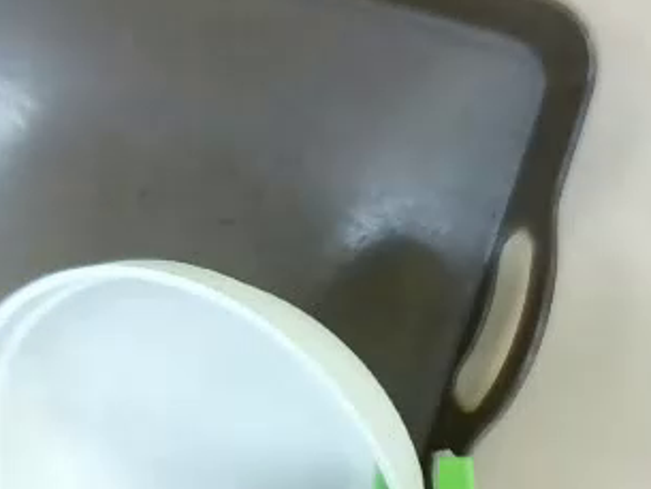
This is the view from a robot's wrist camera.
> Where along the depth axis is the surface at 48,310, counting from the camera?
Around 0.157 meters.
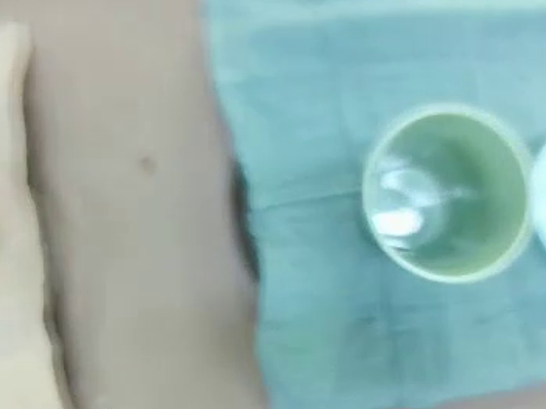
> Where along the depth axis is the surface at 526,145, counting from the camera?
Around 0.429 meters.
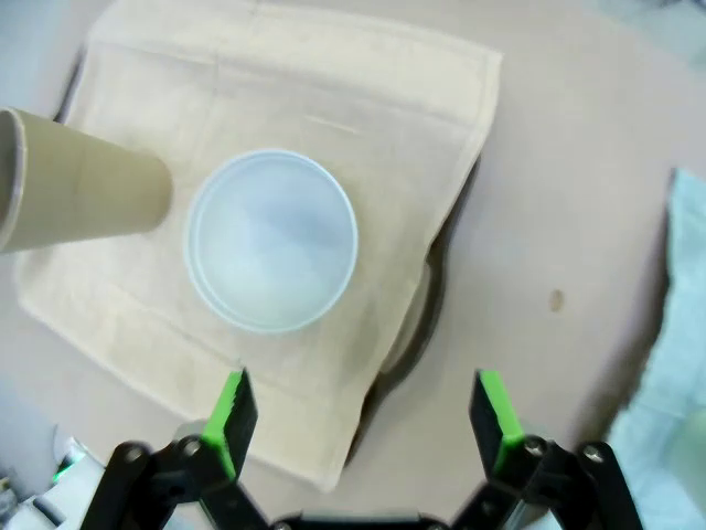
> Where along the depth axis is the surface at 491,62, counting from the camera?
Around 0.260 meters.
